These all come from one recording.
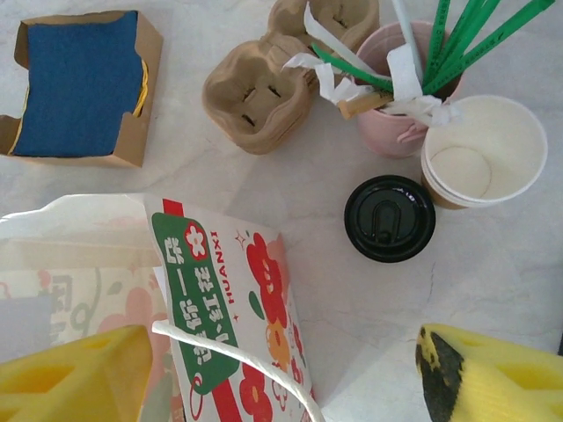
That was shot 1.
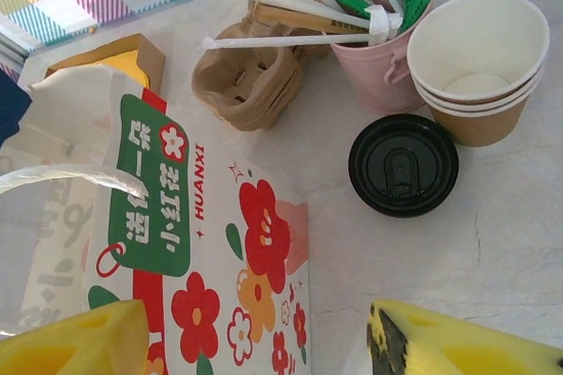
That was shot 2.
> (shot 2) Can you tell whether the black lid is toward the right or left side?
Right
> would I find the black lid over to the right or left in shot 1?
Right
